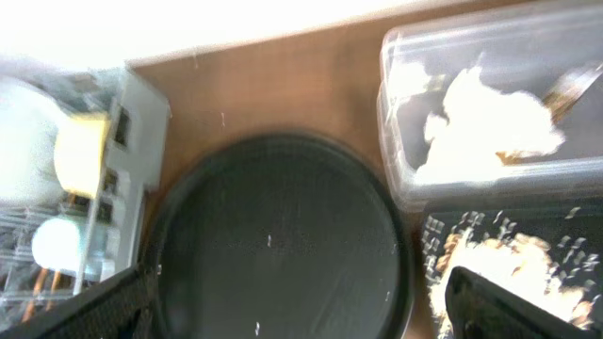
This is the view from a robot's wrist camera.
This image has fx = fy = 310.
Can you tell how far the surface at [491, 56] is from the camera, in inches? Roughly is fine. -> 16 in
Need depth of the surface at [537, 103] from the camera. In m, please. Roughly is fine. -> 0.36 m
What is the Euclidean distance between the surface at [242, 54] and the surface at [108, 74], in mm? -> 213 mm
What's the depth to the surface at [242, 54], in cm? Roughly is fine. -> 54 cm
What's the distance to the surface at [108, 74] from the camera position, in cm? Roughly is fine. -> 46 cm
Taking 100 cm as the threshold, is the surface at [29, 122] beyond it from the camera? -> No
